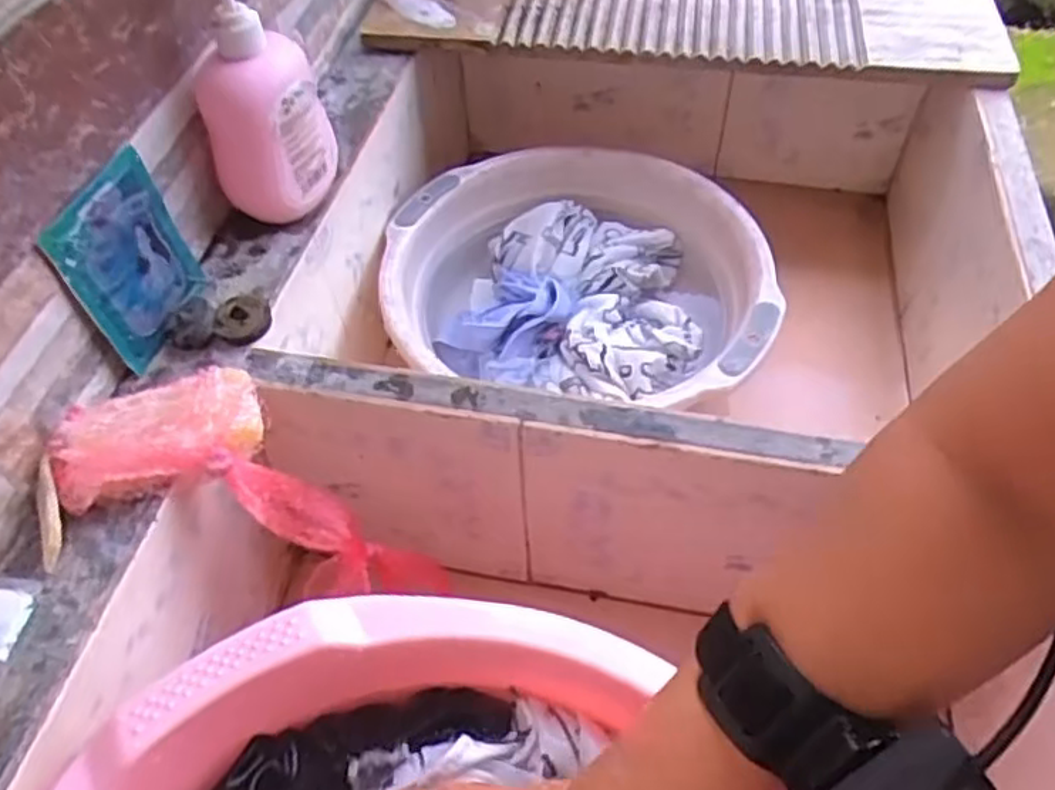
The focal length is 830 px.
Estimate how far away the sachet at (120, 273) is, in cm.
51.6
